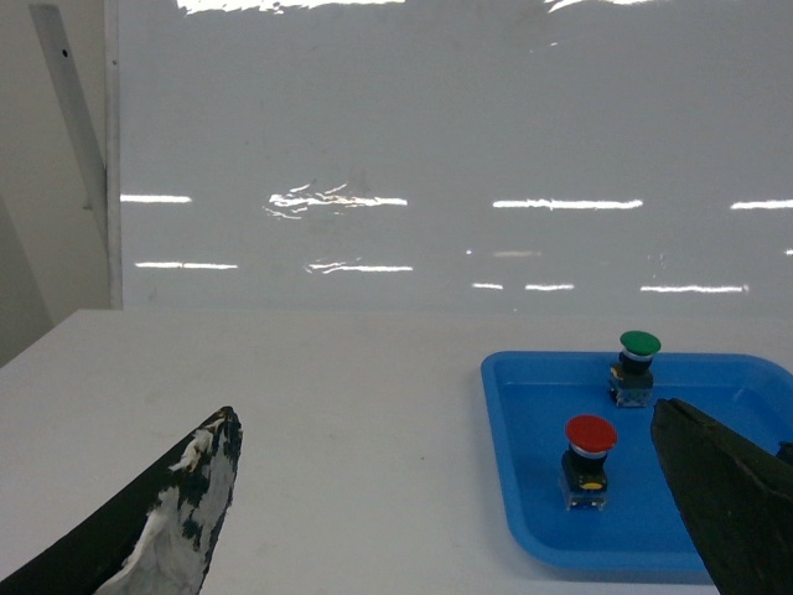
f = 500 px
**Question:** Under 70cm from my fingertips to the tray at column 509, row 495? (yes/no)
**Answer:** Yes

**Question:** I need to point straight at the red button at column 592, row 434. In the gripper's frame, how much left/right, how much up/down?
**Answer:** 13.6cm to the right, 21.0cm down

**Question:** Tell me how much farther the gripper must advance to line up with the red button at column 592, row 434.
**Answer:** Roughly 20.7cm

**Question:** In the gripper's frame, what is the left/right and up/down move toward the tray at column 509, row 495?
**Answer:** 7.3cm to the right, 25.6cm down

